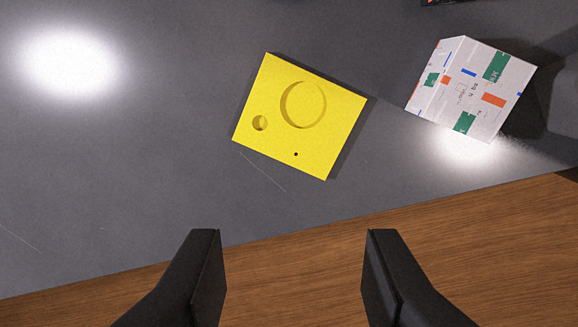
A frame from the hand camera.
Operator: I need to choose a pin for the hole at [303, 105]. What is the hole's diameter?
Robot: 2 in
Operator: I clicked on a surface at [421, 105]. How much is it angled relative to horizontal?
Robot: 90 degrees
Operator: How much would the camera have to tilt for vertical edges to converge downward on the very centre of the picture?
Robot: 18 degrees
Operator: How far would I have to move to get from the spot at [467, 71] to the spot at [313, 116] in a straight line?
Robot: 5 in
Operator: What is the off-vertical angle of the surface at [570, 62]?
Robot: 0 degrees
